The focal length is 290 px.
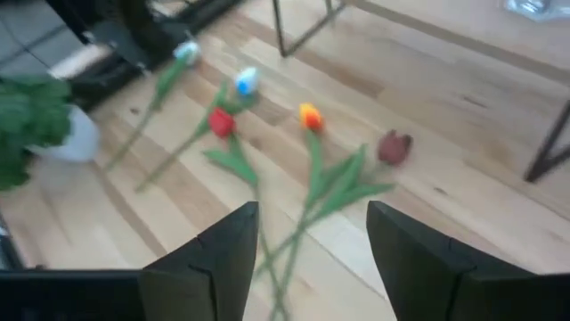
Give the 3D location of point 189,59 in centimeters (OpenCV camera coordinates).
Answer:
(-17.6, -18.4, 51.8)

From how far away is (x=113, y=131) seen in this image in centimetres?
48.2

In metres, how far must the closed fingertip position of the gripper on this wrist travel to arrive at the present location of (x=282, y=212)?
0.268

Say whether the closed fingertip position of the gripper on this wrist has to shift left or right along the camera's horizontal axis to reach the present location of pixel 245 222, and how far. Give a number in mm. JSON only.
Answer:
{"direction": "left", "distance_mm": 23}

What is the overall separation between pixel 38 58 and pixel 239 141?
2369mm

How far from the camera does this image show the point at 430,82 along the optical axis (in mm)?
445

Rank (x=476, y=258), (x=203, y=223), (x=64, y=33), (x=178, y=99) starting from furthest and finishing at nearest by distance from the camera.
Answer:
(x=64, y=33), (x=178, y=99), (x=203, y=223), (x=476, y=258)

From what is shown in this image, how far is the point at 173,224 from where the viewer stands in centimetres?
38.4

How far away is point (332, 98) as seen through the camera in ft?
1.494

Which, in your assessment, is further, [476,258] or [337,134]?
[337,134]

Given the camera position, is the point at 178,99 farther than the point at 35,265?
Yes

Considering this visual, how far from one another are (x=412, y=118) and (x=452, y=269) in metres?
0.396

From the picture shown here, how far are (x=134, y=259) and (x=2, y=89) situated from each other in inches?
10.53

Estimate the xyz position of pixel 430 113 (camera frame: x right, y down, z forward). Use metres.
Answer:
(0.208, -0.070, 0.418)

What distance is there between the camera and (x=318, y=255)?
1.114ft

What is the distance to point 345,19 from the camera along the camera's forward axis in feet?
1.798

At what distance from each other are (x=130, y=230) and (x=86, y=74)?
338 mm

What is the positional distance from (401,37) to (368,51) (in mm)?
66

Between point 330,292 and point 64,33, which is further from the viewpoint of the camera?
point 64,33

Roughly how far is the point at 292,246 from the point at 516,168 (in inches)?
11.70

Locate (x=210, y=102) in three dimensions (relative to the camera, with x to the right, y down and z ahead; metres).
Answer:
(-0.129, -0.101, 0.487)

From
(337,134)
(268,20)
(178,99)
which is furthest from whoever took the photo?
(268,20)

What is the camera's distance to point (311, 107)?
0.412 meters

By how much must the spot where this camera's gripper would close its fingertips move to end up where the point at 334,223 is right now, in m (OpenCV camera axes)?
(0.048, 0.057, 0.247)

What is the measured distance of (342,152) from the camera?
1.328 ft

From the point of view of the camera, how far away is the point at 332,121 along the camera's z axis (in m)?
0.433

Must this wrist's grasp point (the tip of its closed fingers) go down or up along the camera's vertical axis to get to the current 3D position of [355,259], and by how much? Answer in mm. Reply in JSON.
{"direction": "down", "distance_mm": 94}
